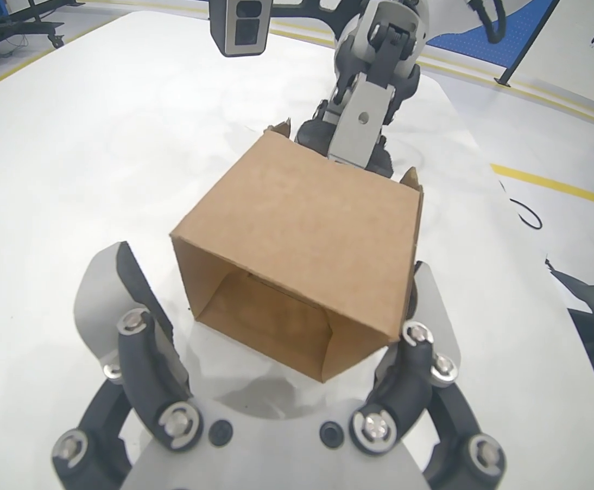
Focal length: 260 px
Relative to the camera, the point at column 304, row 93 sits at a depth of 350 mm.
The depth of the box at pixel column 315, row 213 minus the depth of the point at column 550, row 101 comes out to -2555 mm.
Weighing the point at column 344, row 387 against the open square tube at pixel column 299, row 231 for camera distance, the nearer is the open square tube at pixel column 299, row 231.
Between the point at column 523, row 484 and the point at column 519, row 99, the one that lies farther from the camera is the point at column 519, row 99.
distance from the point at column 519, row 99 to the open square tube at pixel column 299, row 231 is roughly 3455 mm
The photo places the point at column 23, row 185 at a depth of 172 mm.
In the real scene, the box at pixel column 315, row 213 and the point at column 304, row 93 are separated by 315 mm, point to point.
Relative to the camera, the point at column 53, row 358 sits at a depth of 115 mm.
